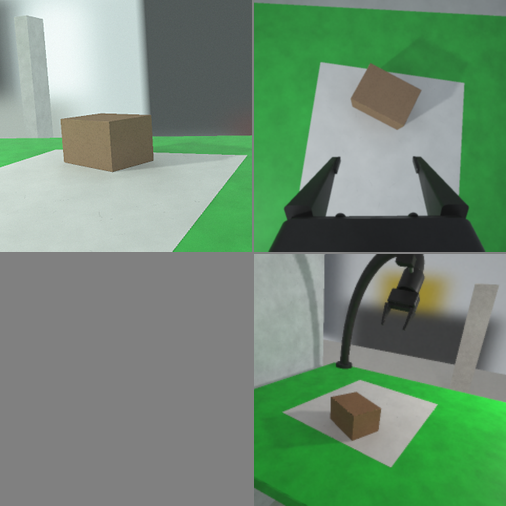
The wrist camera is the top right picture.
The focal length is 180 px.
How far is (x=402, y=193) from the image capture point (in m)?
0.421

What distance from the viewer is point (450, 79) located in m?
0.470

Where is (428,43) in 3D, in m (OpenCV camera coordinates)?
(0.128, -0.217, 0.477)

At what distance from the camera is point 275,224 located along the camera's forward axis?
15.22 inches

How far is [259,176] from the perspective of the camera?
39.5 cm

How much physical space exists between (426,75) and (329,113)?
261mm

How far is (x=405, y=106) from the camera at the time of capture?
0.373m

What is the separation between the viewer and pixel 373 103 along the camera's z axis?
1.203ft

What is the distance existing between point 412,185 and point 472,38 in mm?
419

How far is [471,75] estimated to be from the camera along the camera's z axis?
1.566ft

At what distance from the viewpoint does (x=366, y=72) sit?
0.374 metres

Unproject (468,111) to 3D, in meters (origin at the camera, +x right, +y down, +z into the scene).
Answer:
(0.226, -0.037, 0.464)

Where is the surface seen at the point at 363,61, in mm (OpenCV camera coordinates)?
(-42, -159, 452)

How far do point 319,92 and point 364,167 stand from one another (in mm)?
207

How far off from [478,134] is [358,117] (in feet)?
0.998

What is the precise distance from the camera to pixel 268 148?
404mm
